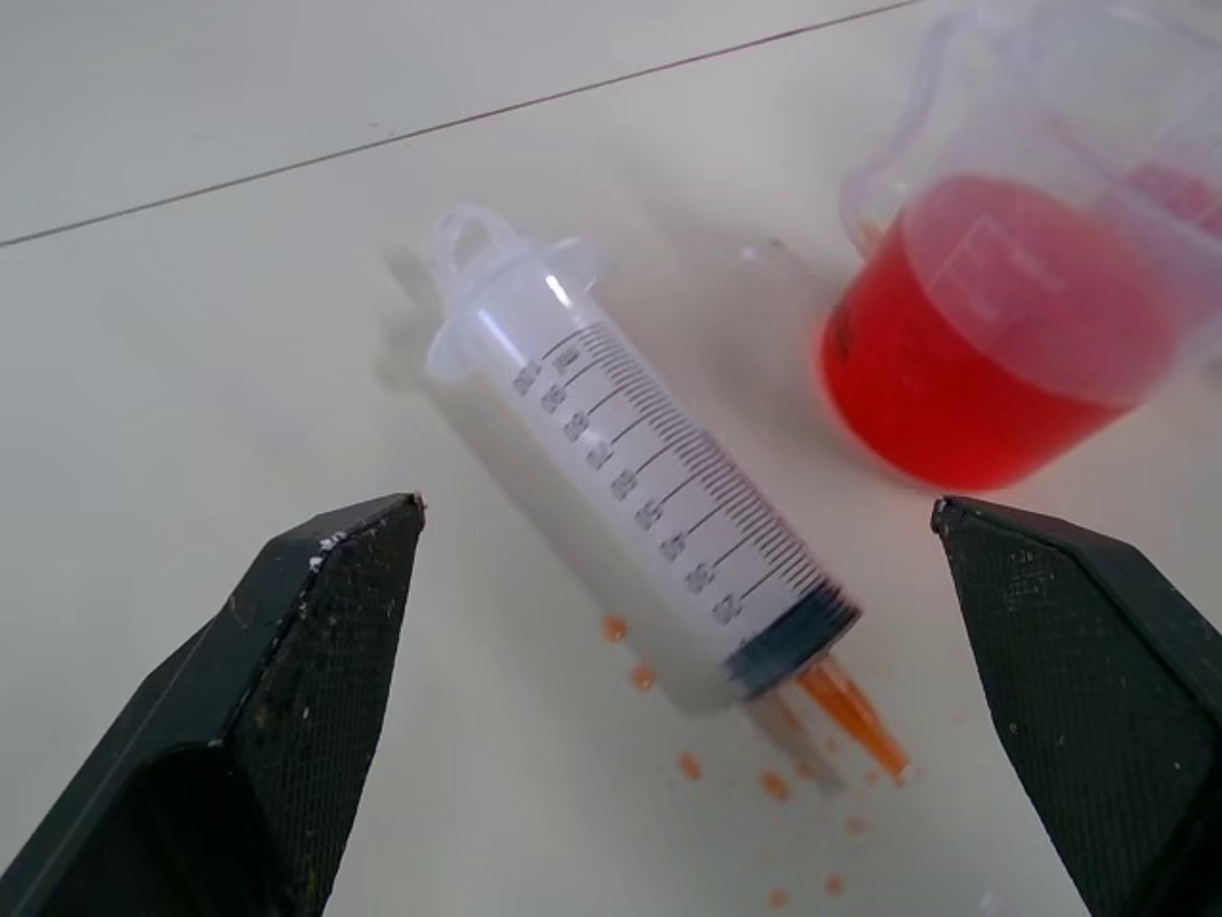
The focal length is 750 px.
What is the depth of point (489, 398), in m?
0.22
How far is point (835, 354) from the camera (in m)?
0.24
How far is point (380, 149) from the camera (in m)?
0.25
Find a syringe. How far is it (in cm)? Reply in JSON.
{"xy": [736, 616], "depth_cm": 17.5}
